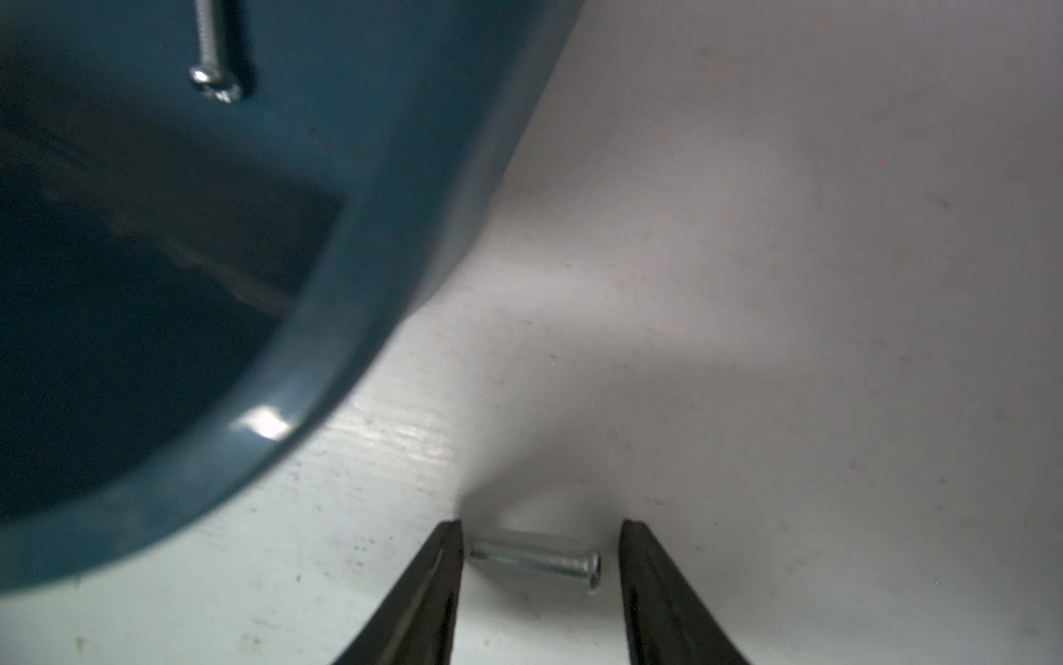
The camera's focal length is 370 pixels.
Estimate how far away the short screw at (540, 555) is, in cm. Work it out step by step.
Actual size ≈ 3.5 cm
Opposite edges: (474, 539), (600, 571)
Apparent size = √((600 - 474)² + (571 - 539)²) = 130 px
Distance from the camera = focal length × actual size / apparent size = 370 × 3.5 / 130 = 10.0 cm
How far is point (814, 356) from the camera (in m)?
0.092
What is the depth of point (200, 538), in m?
0.104
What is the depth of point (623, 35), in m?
0.084
